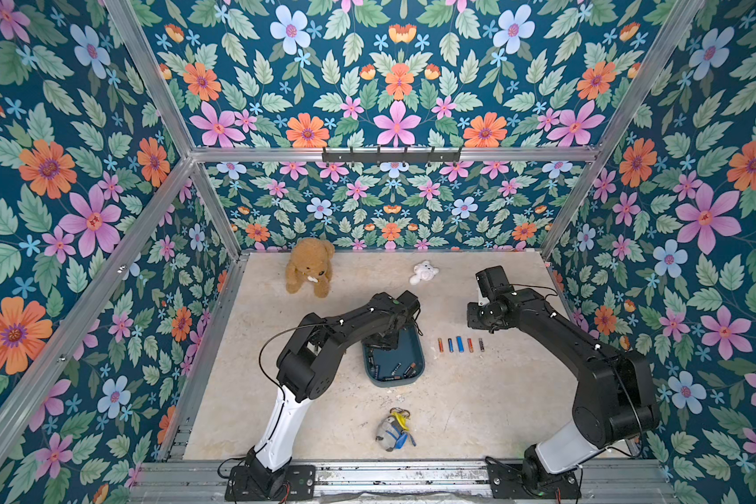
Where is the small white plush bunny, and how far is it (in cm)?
(423, 271), 112.7 cm
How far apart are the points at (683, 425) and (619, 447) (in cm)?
14.5
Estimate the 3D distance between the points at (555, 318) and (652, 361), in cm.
45.8
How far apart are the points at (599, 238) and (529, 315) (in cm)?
57.7
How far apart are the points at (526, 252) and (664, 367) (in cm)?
57.3
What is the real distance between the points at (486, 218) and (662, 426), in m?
0.75
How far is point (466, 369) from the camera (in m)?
0.94
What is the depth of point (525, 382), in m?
0.92
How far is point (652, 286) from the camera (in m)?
0.80
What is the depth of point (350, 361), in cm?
95.4
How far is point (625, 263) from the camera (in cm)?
88.8
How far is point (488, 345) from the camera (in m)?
0.98
